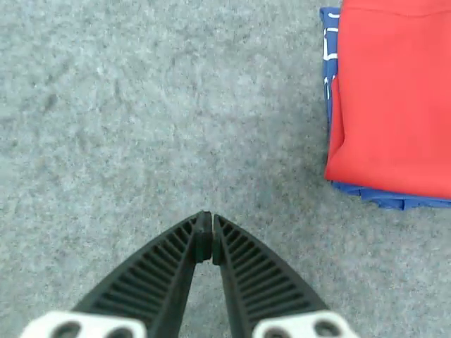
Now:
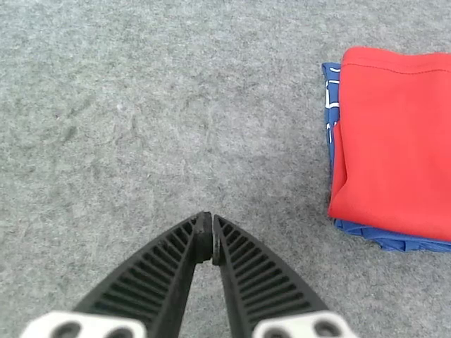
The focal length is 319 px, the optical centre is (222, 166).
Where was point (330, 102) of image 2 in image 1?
[328, 53]
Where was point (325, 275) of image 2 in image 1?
[321, 236]
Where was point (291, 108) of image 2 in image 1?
[286, 61]
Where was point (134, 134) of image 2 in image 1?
[118, 99]
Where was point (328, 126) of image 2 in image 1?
[326, 80]
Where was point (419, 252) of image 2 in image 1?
[418, 209]
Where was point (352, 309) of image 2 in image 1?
[349, 268]
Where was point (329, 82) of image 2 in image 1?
[327, 30]
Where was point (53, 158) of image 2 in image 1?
[36, 130]
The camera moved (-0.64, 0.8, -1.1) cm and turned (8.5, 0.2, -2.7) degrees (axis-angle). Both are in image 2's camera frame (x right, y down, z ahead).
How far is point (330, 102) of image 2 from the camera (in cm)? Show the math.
Match in image 1: (328, 53)
Lens distortion: small
Corrected for the turn = (328, 53) rotated by (-8.5, -0.2, 2.7) degrees = (327, 109)
Parallax in y = 109 - 102 = 7 px, too small to triangulate
Estimated depth: about 25.9 cm
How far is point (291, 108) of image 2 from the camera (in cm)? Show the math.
Match in image 1: (286, 61)
Lens distortion: small
Corrected for the turn = (286, 61) rotated by (-8.5, -0.2, 2.7) degrees = (286, 114)
Parallax in y = 114 - 108 = 6 px, too small to triangulate
Estimated depth: about 27.3 cm
